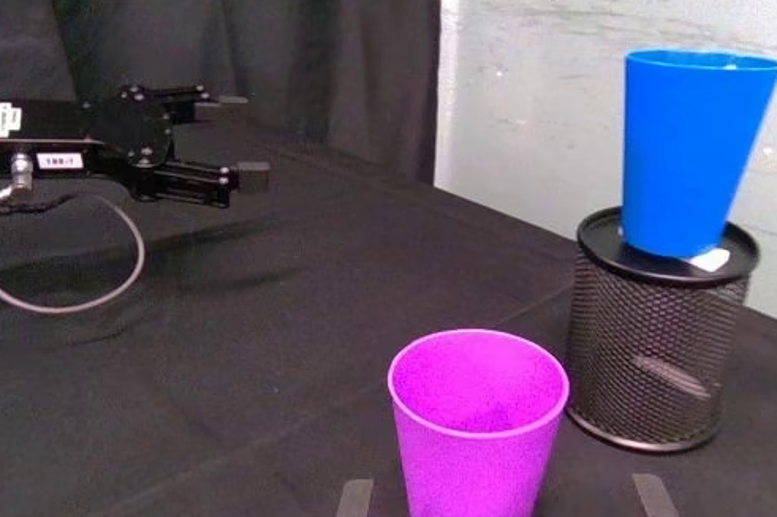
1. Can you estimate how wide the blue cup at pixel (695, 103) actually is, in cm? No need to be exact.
5
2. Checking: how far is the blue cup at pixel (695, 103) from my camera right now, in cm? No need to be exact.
24
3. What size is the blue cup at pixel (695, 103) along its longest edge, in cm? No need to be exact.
9
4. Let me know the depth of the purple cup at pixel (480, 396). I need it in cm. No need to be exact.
25
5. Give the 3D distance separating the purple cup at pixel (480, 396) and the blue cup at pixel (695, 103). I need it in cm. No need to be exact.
14
